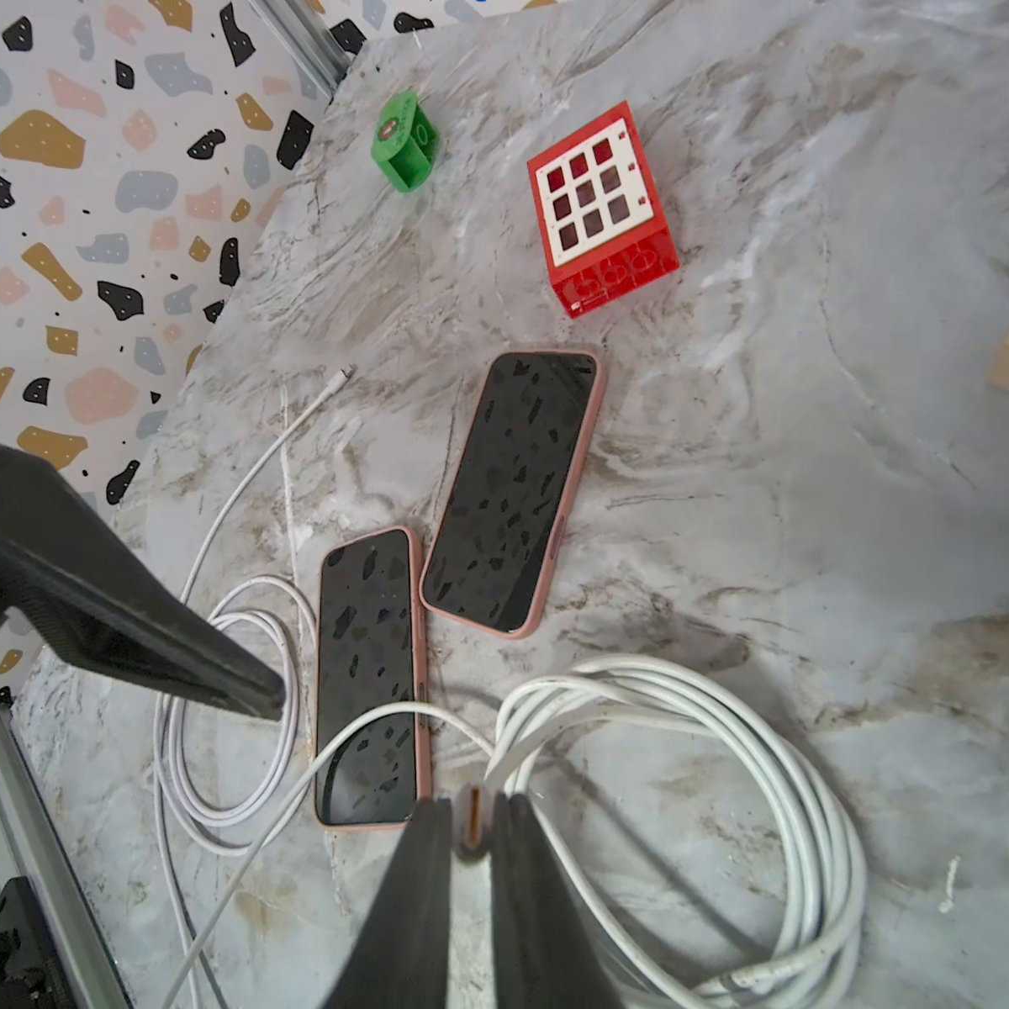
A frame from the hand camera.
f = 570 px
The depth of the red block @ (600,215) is 303 mm.
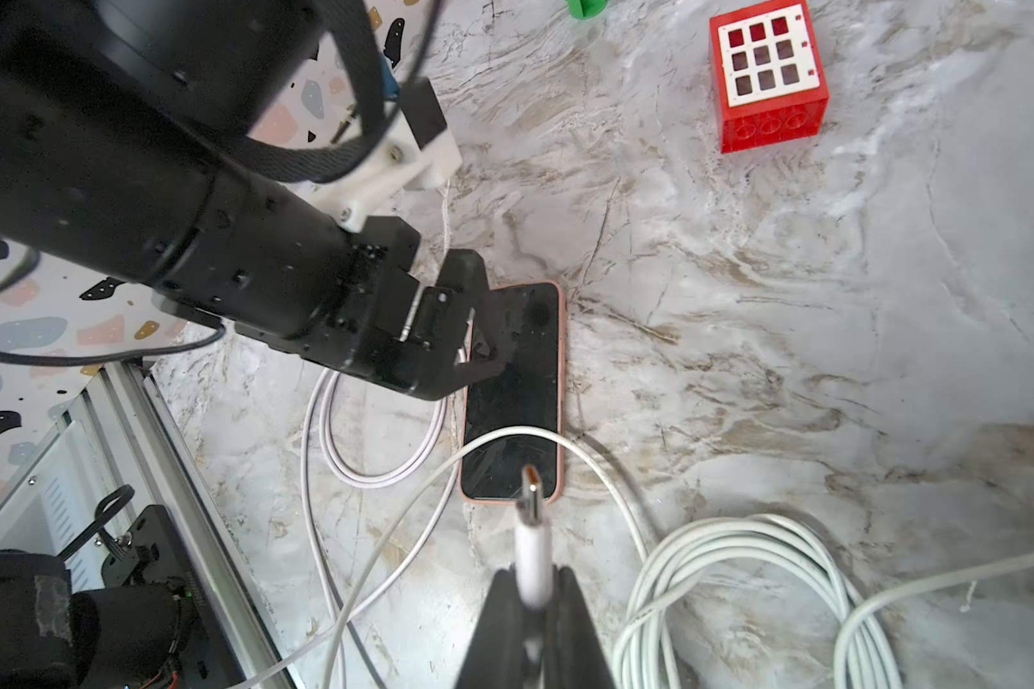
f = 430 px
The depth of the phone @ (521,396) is 301 mm.
